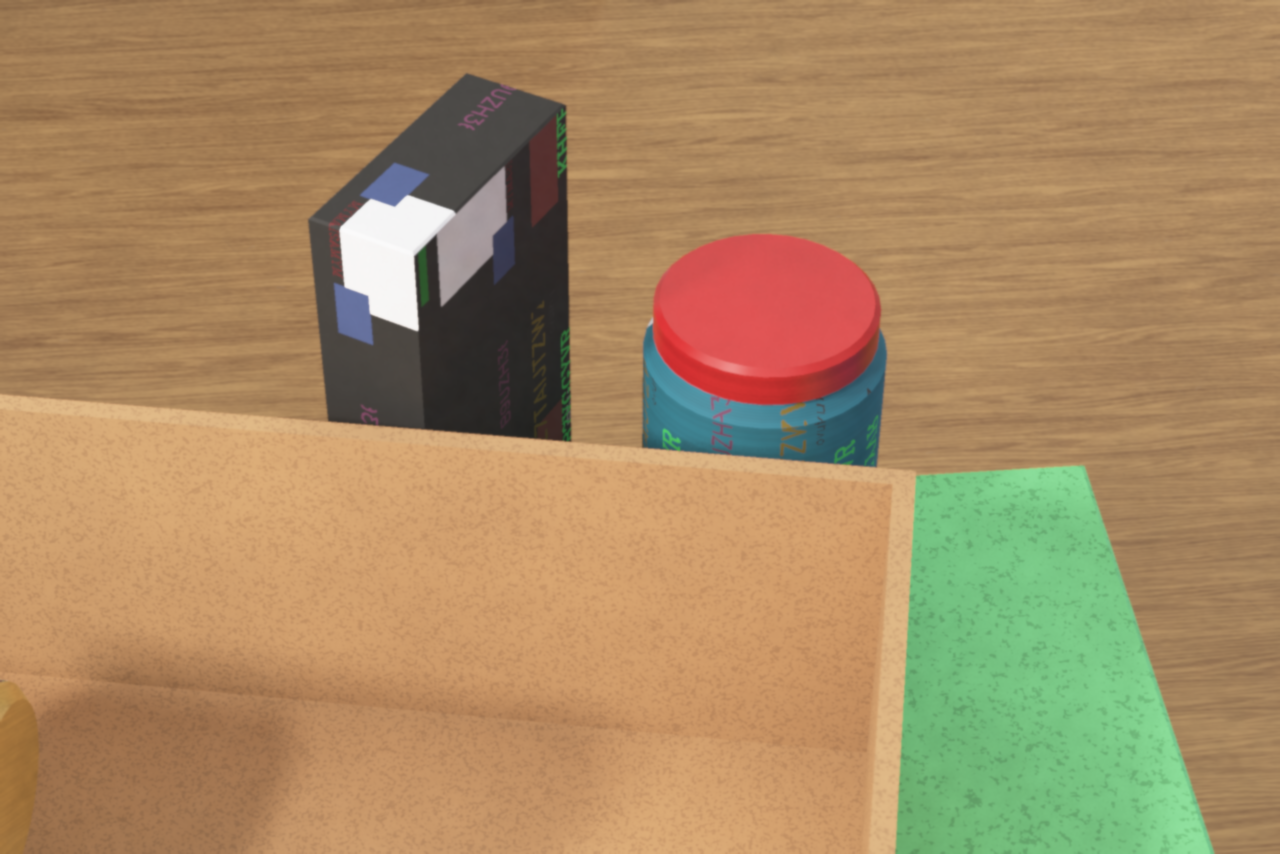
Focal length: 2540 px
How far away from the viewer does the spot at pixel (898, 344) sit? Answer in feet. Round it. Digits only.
6
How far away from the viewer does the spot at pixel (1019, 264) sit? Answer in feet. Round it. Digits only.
7
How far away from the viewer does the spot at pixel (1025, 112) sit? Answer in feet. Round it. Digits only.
7
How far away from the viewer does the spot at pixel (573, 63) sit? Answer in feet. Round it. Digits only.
7
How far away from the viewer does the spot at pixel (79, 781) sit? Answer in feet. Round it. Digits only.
3
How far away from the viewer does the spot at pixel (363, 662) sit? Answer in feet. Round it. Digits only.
3
